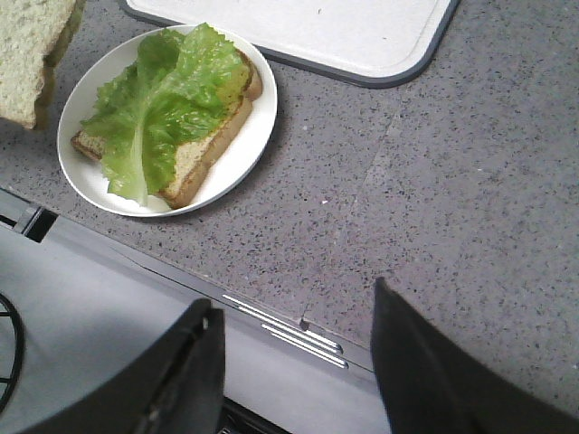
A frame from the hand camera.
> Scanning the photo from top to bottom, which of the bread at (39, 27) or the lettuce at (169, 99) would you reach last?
the lettuce
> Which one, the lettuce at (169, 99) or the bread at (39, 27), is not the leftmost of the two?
the lettuce
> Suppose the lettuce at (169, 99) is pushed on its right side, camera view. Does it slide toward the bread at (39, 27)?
yes
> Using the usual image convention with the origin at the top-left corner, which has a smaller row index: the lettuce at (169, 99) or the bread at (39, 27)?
the bread
